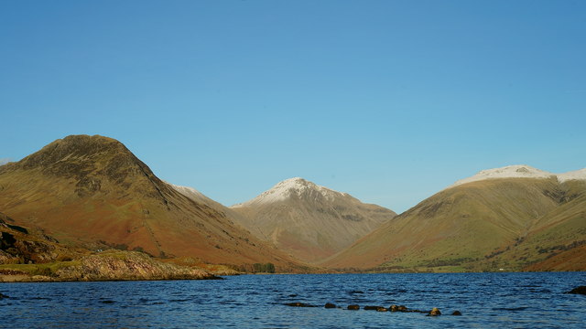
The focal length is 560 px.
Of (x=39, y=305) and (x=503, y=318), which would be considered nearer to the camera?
(x=503, y=318)

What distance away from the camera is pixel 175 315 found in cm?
6875

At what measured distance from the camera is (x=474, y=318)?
64.9m

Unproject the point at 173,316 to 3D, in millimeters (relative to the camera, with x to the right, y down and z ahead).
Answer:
(-14369, 18333, 67562)

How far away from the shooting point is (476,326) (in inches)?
2244

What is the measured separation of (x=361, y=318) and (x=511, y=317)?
57.8ft

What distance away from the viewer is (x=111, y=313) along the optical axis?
6919cm

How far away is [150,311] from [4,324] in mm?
20599

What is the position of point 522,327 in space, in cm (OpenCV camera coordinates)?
(2287, 1630, 5603)

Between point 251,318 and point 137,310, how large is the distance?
58.9ft

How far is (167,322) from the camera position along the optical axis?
6159 cm

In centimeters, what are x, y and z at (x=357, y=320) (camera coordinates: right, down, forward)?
(723, 1750, 6297)

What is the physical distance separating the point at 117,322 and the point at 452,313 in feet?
132

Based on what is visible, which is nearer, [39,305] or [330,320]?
[330,320]

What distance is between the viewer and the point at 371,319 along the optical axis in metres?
63.9

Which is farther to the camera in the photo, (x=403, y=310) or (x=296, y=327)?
(x=403, y=310)

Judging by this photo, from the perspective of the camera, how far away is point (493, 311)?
7419 cm

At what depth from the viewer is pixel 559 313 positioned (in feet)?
229

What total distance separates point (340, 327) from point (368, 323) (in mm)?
5045

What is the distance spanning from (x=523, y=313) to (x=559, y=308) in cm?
1020

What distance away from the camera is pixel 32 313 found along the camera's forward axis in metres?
67.1
